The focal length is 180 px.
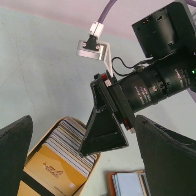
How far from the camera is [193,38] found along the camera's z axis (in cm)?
22.1

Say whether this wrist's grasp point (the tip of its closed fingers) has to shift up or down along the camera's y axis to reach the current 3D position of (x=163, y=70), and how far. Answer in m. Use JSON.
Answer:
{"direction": "up", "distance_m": 0.054}

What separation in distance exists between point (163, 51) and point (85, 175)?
213 millimetres

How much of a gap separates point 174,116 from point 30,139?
0.558 m

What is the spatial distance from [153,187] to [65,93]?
323mm

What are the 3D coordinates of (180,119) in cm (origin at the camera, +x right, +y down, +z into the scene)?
(27.6, 7.2, 60.9)

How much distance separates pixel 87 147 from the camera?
0.265m

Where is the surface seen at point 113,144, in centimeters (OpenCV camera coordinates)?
(2.2, 6.7, 25.3)

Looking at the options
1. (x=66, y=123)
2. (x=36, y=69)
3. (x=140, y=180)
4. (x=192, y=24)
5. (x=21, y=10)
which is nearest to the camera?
(x=192, y=24)

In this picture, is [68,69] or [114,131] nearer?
[114,131]

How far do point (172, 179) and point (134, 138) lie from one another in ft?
1.201

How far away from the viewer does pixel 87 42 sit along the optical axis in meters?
0.242

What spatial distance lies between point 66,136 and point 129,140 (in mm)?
193

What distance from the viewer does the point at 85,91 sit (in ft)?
1.476

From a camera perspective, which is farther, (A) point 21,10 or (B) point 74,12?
(B) point 74,12

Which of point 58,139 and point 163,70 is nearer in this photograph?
point 163,70

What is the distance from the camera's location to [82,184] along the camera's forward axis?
0.884 feet

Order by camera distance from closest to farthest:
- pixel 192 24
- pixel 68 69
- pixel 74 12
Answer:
pixel 192 24, pixel 68 69, pixel 74 12

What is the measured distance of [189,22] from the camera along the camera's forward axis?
0.224 meters

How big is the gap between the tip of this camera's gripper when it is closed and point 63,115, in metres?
0.234

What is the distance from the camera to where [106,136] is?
25.6cm

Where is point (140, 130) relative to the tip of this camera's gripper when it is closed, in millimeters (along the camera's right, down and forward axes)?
(45, 6, -13)

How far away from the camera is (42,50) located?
452 millimetres

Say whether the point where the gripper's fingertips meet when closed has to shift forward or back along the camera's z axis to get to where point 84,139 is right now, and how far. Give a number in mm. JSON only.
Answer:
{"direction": "forward", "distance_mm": 116}

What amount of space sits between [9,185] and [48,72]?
13.62 inches

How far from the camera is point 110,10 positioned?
1.986 feet

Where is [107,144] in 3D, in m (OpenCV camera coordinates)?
(0.014, 0.068, 0.257)
